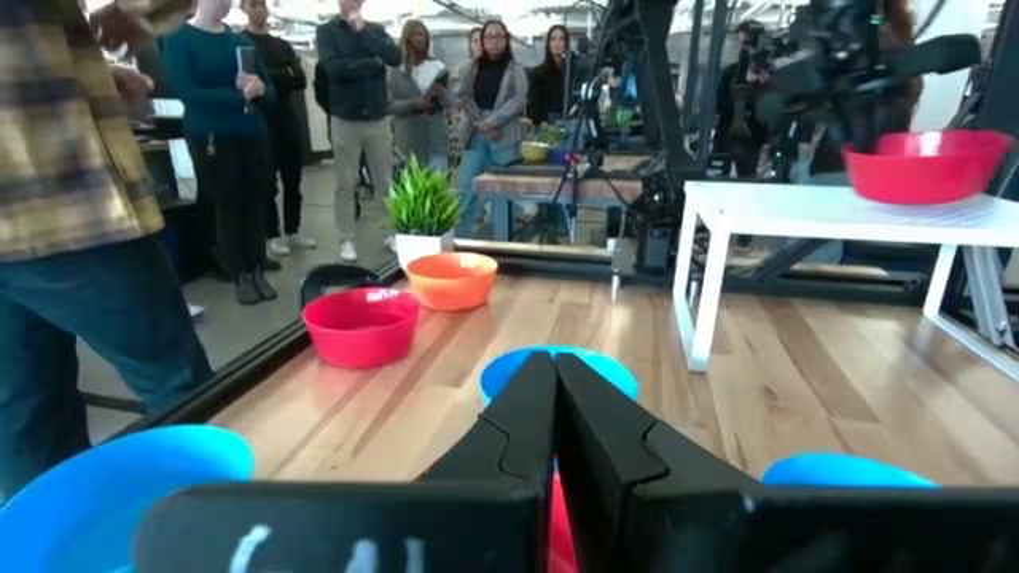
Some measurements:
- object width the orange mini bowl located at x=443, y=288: 0.106 m
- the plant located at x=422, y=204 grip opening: 0.103 m
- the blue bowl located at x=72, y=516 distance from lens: 0.299 m
